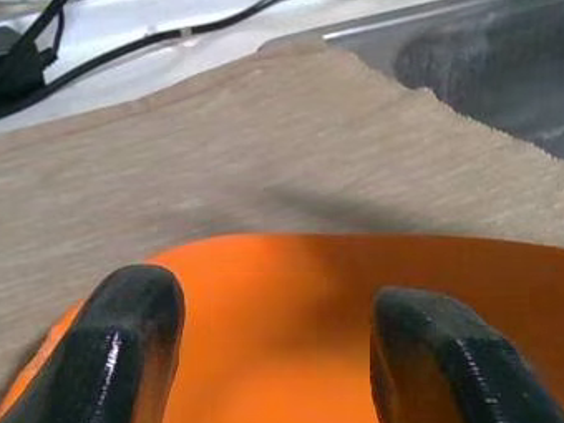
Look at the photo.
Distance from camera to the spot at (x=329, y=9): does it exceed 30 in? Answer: nope
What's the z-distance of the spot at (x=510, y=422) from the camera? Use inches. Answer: about 2.6 in
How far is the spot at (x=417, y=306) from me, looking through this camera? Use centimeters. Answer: about 9.0 cm
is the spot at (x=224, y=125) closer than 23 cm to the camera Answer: nope
